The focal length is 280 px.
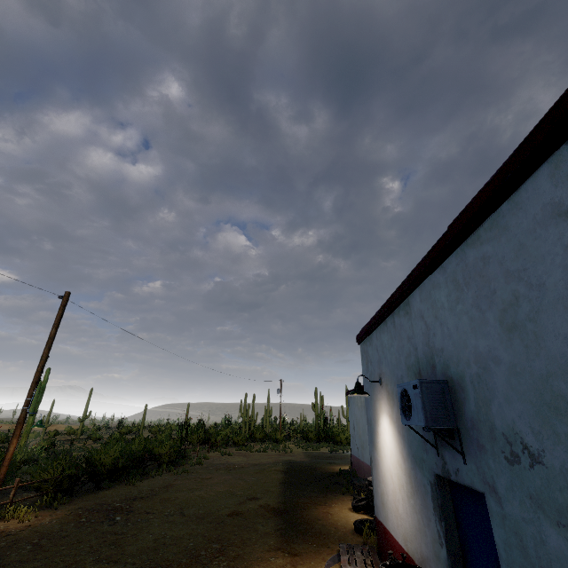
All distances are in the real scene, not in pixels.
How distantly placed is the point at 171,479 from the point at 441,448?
593 inches

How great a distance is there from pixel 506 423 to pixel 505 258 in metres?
1.56

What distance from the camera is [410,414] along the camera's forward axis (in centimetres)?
380

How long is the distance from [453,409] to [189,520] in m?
8.70

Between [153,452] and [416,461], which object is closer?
[416,461]

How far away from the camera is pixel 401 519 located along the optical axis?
512 centimetres

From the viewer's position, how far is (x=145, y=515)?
884 cm

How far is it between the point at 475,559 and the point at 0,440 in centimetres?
6663

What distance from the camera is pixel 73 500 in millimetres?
11031

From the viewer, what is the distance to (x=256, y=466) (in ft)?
58.5

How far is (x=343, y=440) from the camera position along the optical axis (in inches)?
1399

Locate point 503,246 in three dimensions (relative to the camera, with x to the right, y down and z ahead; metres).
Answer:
(2.11, -0.36, 2.73)

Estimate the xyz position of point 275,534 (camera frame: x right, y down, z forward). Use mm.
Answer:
(-221, 6587, 7461)

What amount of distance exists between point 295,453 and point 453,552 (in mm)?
27453

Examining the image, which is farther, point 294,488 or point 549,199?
point 294,488

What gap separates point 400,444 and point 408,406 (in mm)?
1656

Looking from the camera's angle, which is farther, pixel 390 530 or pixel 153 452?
pixel 153 452

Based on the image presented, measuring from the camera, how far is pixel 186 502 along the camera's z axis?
33.2ft

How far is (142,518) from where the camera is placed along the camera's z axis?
28.0 feet

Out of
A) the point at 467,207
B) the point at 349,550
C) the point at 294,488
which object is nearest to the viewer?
the point at 467,207

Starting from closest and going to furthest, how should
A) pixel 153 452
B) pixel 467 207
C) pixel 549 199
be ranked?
pixel 549 199, pixel 467 207, pixel 153 452

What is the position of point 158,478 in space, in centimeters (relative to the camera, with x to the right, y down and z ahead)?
(-643, 997, 1454)

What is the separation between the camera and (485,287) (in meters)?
2.99
